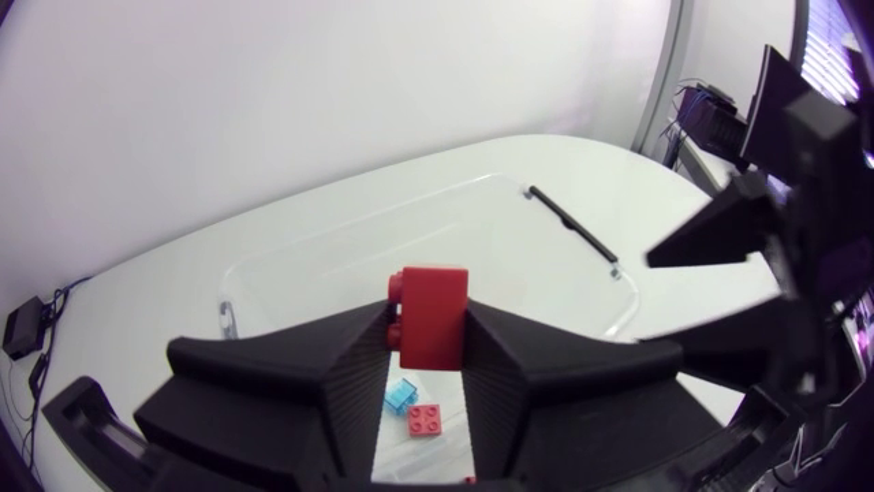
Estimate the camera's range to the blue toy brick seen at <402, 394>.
about 0.277 meters

